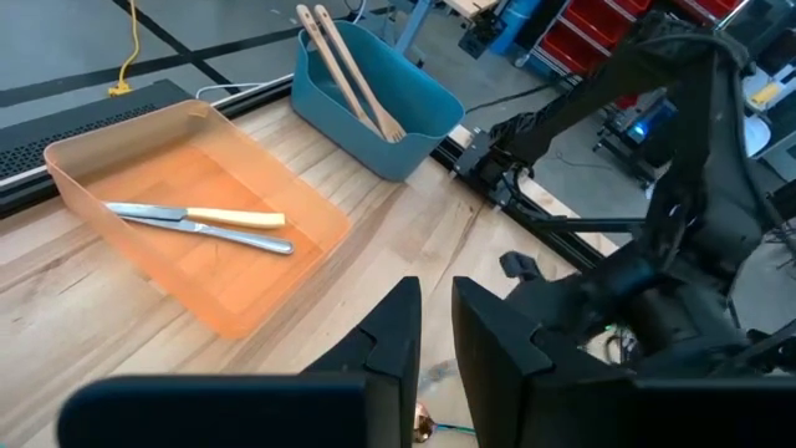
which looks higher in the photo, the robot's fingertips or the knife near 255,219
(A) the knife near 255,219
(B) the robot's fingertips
A
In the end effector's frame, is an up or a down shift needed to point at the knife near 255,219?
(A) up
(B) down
B
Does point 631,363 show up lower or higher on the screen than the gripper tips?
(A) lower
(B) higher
A
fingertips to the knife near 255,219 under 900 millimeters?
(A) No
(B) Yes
B
